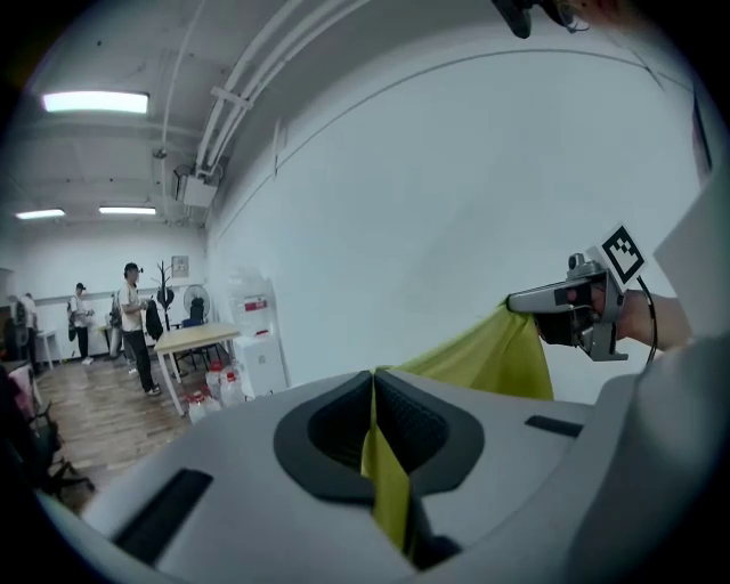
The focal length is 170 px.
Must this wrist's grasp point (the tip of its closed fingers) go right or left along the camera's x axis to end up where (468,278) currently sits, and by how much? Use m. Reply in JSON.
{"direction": "right", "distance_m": 0.313}

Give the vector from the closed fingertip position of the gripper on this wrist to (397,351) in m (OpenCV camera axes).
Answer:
(0.118, 0.197, 0.546)

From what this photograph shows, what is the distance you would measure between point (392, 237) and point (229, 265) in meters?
2.41

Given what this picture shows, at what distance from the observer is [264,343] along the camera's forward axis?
3.627 feet

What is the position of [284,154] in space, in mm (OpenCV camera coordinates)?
(-635, -1054, 1066)

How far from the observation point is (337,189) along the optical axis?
78.7cm

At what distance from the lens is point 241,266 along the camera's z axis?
1.67 metres

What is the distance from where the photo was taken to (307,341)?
1.00 metres

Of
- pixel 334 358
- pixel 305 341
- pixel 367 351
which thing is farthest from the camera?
pixel 305 341

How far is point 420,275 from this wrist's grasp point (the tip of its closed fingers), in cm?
52.0

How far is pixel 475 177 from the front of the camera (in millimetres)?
445

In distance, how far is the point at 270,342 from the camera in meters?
1.15

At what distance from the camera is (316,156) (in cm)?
86.4

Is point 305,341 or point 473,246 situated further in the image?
point 305,341

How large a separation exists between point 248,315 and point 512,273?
1.45m

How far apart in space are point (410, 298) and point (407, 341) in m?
0.17

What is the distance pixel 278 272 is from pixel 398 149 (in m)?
1.04

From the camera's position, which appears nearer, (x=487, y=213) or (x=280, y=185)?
(x=487, y=213)

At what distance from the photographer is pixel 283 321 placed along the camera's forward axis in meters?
1.16

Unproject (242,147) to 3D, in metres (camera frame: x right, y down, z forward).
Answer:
(-1.782, -2.047, 1.731)

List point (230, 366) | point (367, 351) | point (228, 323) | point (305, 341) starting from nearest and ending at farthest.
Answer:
point (367, 351), point (305, 341), point (230, 366), point (228, 323)

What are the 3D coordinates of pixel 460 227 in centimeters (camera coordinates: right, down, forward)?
(30.2, -19.8, 49.5)

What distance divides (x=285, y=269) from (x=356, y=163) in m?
0.78

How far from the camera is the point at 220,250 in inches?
92.33

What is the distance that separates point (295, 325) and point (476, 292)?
1.01 metres

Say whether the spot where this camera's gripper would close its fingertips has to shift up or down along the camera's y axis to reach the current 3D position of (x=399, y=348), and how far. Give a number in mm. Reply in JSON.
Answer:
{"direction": "down", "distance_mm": 180}
